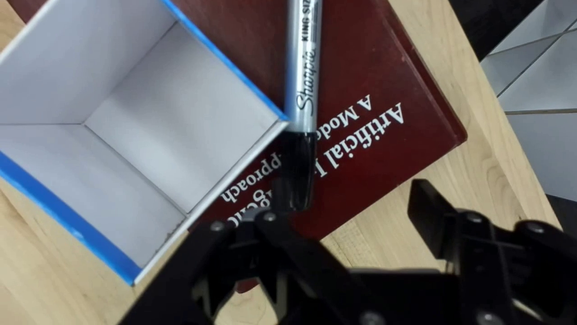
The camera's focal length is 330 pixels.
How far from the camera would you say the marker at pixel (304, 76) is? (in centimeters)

20.0 centimetres

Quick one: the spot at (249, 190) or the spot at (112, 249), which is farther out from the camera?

the spot at (249, 190)

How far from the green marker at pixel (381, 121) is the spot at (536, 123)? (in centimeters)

not found

